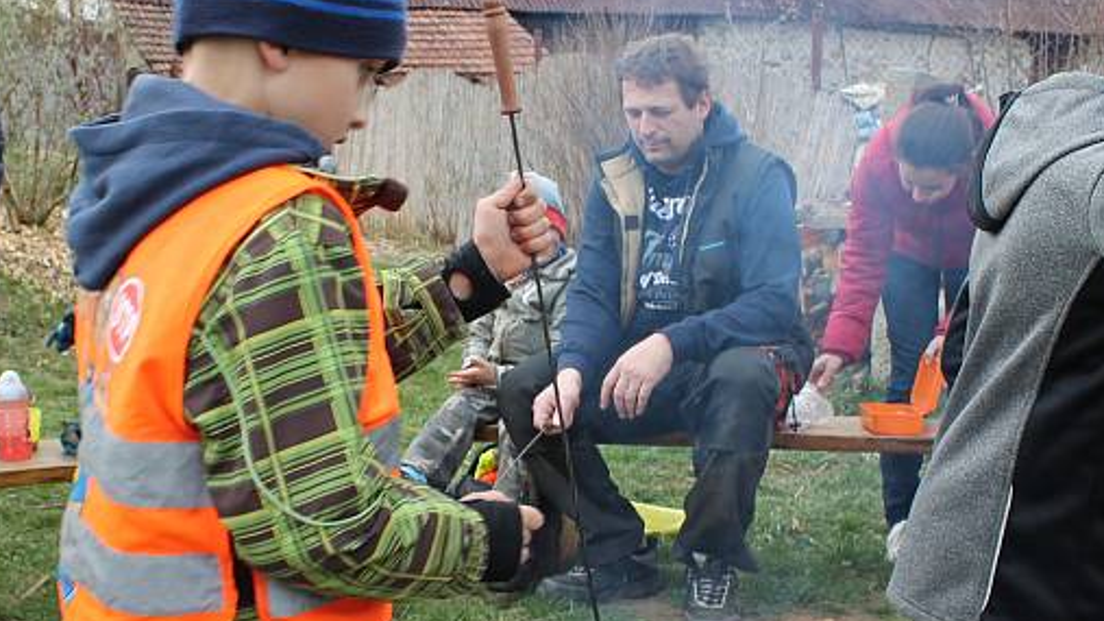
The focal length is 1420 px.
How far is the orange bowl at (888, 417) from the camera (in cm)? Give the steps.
Endpoints: (859, 419), (926, 421)
Physical span ≈ 24.0 cm
Apparent span = sqrt((926 - 859)^2 + (421 - 419)^2) = 67 px
Depth = focal length * physical span / apparent span = 1420 * 24.0 / 67 = 508.7 cm
